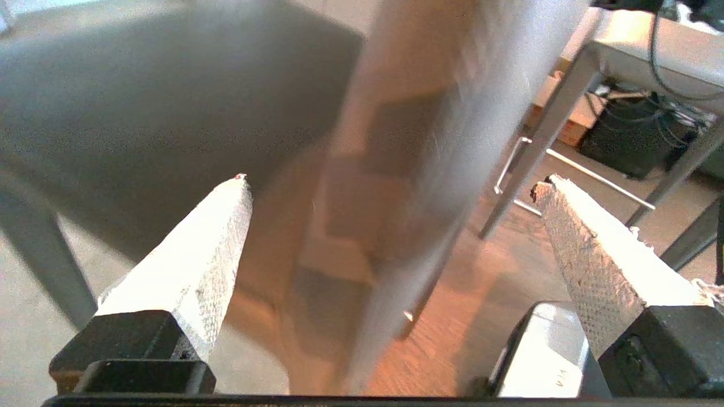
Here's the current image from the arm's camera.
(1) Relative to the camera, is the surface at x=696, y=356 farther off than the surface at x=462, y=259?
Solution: No.
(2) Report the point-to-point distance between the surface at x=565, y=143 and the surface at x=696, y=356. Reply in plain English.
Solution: In the real scene, the surface at x=565, y=143 and the surface at x=696, y=356 are separated by 1.707 metres, point to point.
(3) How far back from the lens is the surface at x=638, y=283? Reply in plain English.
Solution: From where the picture was taken, the surface at x=638, y=283 is about 0.081 metres away.
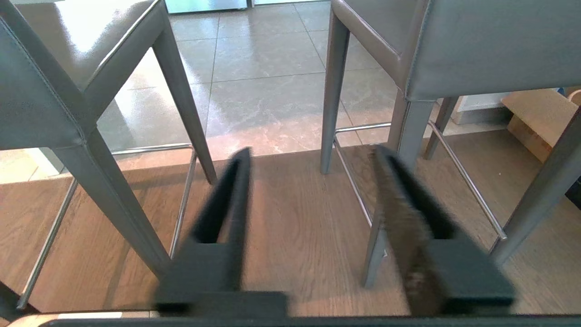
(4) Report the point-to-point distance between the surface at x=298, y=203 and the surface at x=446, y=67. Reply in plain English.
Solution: In the real scene, the surface at x=298, y=203 and the surface at x=446, y=67 are separated by 0.661 metres, point to point.
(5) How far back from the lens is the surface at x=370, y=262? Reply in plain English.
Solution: From where the picture was taken, the surface at x=370, y=262 is about 0.665 metres away.
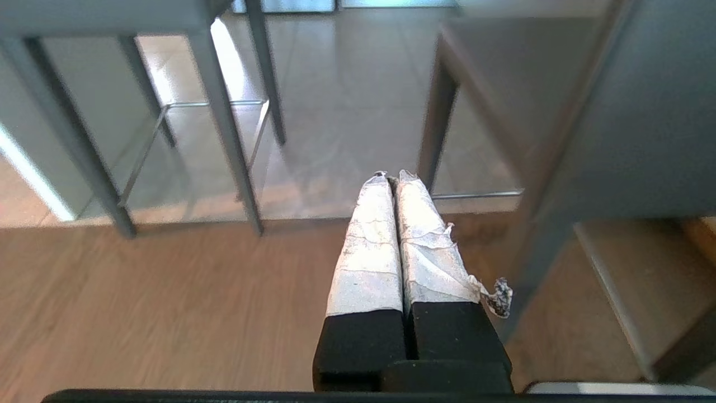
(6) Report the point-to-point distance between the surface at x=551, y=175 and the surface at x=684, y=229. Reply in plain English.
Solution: In the real scene, the surface at x=551, y=175 and the surface at x=684, y=229 are separated by 1.049 metres, point to point.
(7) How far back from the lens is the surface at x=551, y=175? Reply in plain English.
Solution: From where the picture was taken, the surface at x=551, y=175 is about 0.285 metres away.
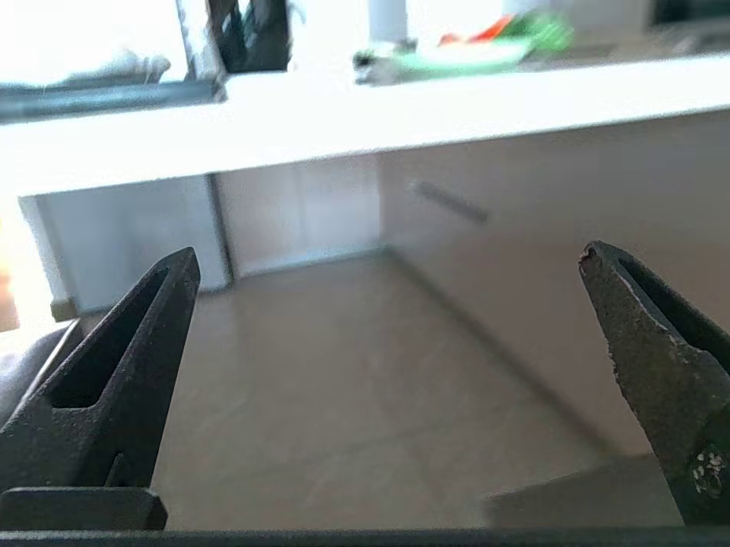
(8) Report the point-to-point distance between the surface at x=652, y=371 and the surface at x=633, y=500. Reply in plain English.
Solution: In the real scene, the surface at x=652, y=371 and the surface at x=633, y=500 are separated by 0.324 metres, point to point.
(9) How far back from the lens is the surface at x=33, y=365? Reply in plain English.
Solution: From where the picture was taken, the surface at x=33, y=365 is about 0.527 metres away.
